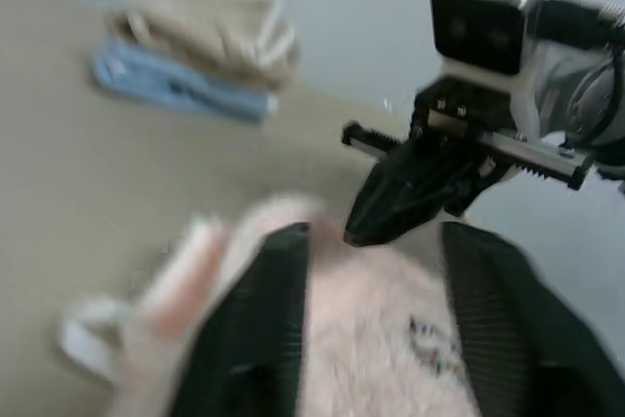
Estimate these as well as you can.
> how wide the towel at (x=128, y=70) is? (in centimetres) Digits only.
3
